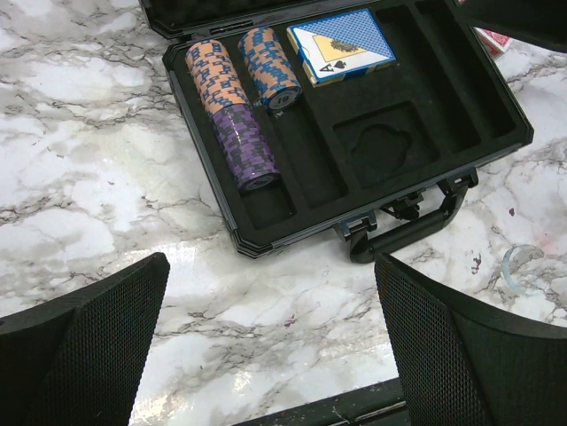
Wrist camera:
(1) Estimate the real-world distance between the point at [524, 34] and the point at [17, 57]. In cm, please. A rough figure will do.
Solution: Roughly 43 cm.
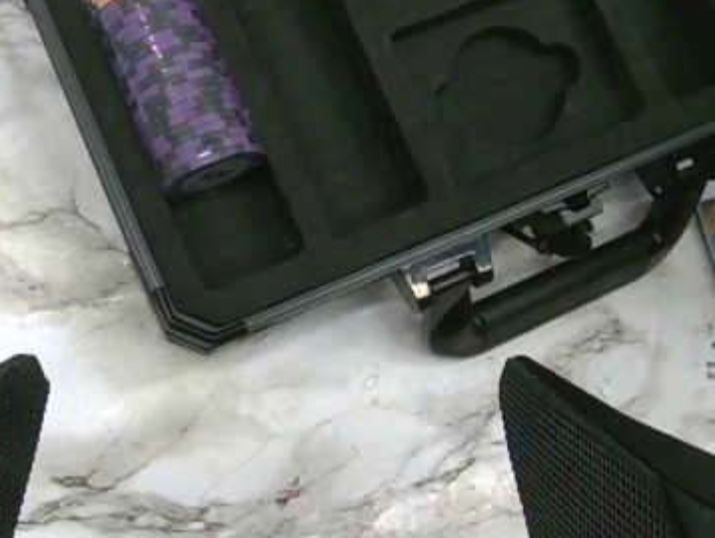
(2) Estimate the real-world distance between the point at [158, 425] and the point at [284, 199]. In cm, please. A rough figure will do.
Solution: Roughly 11 cm.
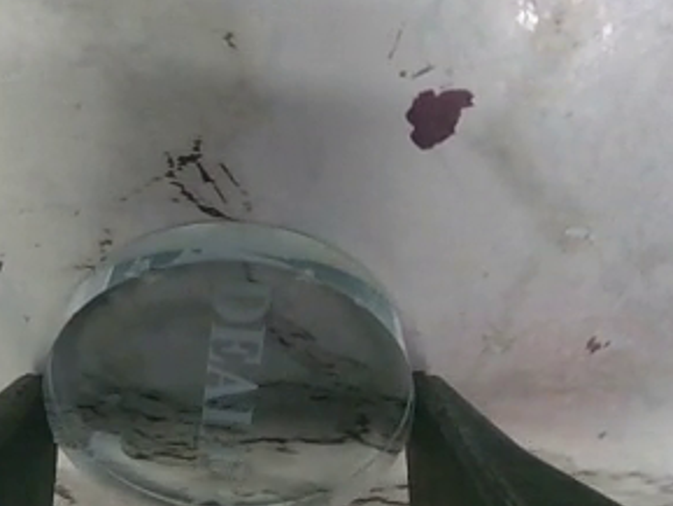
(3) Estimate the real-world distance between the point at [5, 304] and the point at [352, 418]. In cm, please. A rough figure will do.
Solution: Roughly 6 cm.
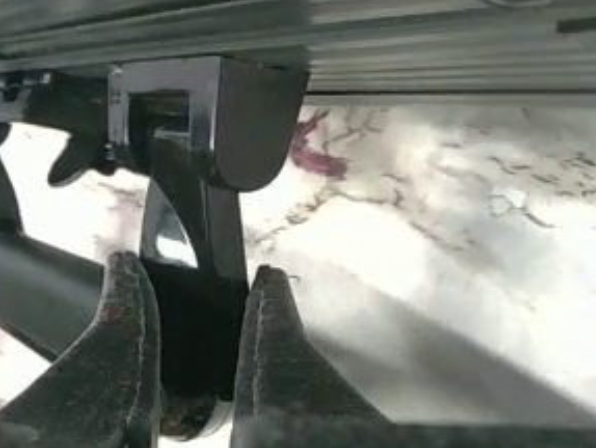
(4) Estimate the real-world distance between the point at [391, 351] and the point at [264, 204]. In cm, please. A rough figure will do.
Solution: Roughly 5 cm.
